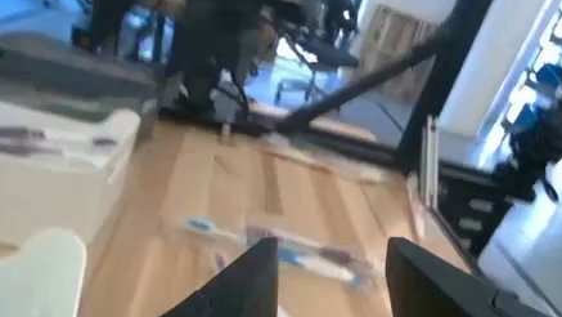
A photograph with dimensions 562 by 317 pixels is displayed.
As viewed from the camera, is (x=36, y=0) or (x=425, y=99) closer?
(x=425, y=99)

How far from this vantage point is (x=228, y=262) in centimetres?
37.7

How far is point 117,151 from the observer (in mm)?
348

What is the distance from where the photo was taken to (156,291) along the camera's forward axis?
322 millimetres

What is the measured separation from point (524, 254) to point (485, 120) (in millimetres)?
1961

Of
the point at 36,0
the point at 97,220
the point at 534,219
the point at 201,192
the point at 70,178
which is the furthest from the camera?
the point at 36,0

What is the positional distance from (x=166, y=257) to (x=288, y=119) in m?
0.361

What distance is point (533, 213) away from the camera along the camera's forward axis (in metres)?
3.259

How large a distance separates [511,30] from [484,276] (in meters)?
4.089

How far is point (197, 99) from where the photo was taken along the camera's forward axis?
645mm

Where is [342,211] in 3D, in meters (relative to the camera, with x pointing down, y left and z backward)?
(0.068, -0.079, -0.523)

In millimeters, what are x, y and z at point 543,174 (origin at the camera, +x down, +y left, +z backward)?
(30, -488, -747)

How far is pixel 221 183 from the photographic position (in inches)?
19.89

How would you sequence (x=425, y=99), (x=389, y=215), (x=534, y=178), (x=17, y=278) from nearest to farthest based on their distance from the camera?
(x=17, y=278) < (x=389, y=215) < (x=425, y=99) < (x=534, y=178)

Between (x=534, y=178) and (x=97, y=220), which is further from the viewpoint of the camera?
(x=534, y=178)

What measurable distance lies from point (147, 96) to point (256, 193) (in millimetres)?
172

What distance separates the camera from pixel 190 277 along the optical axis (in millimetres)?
346

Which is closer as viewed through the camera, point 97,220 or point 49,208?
point 49,208

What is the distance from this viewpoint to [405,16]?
178.42 inches

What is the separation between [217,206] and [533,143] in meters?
0.593

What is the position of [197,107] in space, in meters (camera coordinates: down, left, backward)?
(-0.076, 0.126, -0.645)

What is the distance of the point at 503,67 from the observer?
3.961 metres

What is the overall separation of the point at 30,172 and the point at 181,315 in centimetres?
27.6
